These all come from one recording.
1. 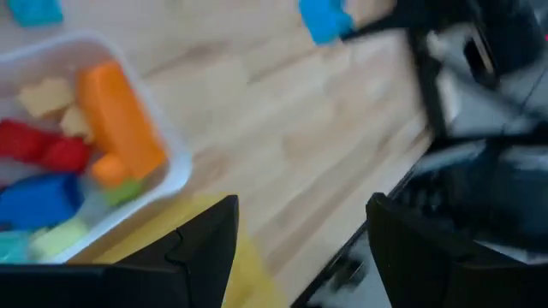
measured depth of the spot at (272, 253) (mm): 397
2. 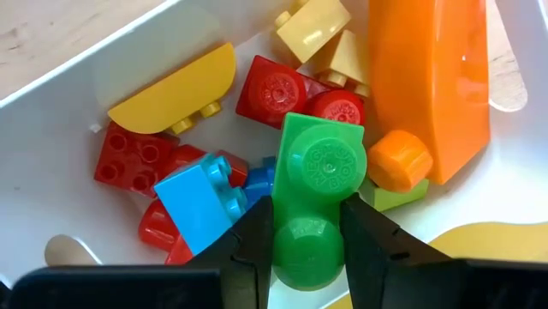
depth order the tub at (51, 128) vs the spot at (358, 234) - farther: tub at (51, 128)
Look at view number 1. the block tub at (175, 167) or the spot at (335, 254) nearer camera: block tub at (175, 167)
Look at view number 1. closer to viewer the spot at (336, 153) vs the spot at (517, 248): spot at (336, 153)
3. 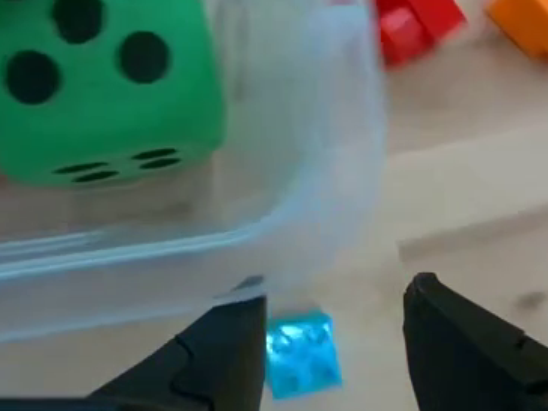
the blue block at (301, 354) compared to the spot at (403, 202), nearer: blue block at (301, 354)
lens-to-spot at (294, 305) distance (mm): 236
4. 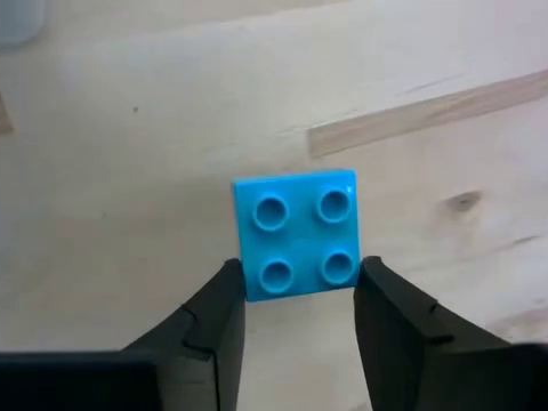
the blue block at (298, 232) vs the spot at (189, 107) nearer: blue block at (298, 232)
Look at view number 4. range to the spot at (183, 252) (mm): 130
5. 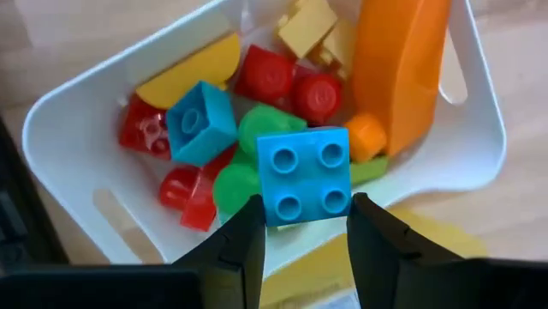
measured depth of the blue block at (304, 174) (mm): 93
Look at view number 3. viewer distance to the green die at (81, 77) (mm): 139
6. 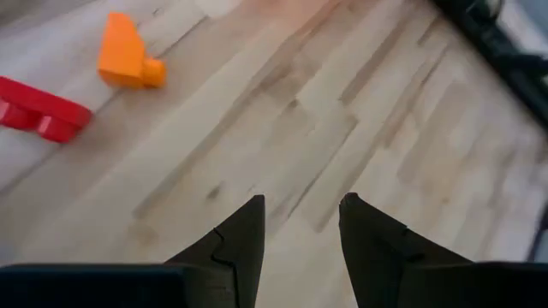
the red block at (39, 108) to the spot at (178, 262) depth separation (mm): 174
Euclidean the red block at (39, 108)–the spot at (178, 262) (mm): 259
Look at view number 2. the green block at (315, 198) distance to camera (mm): 94
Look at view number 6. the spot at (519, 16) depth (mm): 556
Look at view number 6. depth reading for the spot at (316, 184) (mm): 343
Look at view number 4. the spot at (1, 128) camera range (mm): 110
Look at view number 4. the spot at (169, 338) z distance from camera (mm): 61
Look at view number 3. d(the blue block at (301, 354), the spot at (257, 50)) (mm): 131
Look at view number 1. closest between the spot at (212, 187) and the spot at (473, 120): spot at (212, 187)
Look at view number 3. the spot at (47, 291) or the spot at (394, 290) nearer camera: spot at (47, 291)
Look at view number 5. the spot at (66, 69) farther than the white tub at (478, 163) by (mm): 28
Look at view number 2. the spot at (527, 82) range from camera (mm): 112
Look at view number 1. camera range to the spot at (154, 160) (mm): 250
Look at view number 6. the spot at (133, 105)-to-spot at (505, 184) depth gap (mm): 171
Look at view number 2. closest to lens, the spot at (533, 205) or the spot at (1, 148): spot at (1, 148)
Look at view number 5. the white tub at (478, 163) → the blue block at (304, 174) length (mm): 114
